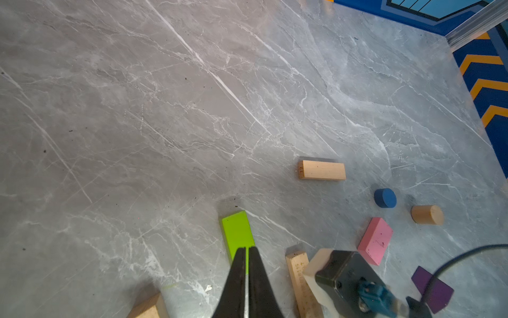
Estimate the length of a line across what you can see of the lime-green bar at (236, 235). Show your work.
Actual size ≈ 3.0 cm
Opposite edges: (225, 239), (251, 232)
Apparent size = √((251 − 225)² + (239 − 232)²) = 27 px
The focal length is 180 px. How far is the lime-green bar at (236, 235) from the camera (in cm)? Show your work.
Depth = focal length × actual size ÷ apparent size = 180 × 3.0 ÷ 27 = 20.0 cm
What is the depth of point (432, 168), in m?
0.364
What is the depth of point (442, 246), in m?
0.317
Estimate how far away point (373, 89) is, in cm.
37.9
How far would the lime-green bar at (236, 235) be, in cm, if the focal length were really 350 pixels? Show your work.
Depth = focal length × actual size ÷ apparent size = 350 × 3.0 ÷ 27 = 38.9 cm
